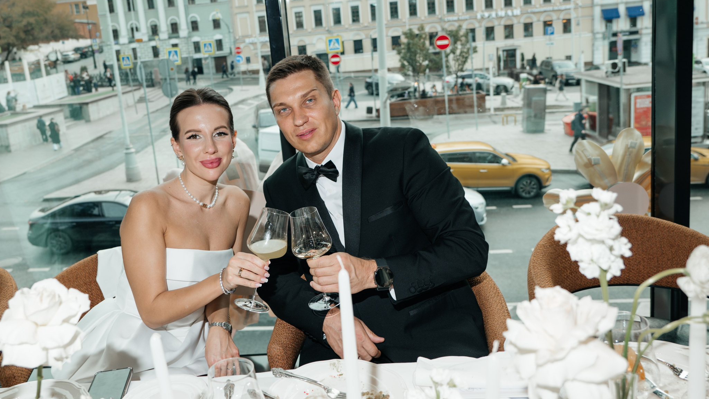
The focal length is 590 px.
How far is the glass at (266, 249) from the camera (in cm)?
125.5
